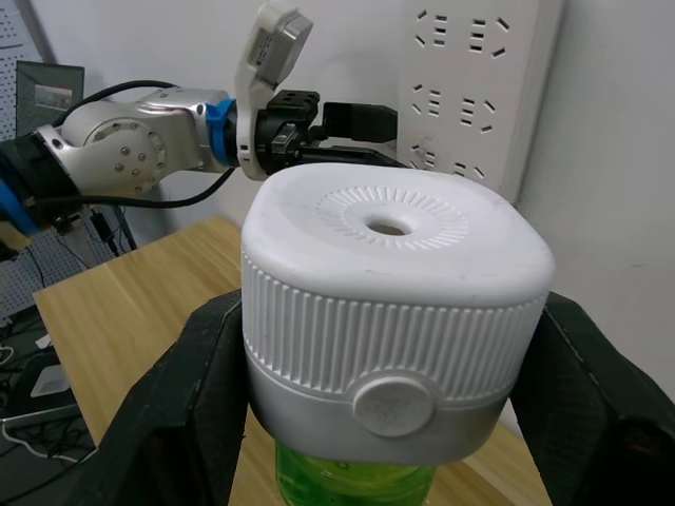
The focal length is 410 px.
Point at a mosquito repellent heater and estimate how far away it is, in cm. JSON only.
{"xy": [397, 311], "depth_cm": 6.1}
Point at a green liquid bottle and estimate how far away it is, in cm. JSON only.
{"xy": [353, 480], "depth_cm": 8.2}
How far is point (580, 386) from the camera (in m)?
0.06
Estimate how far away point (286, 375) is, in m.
0.07
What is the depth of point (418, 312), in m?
0.06
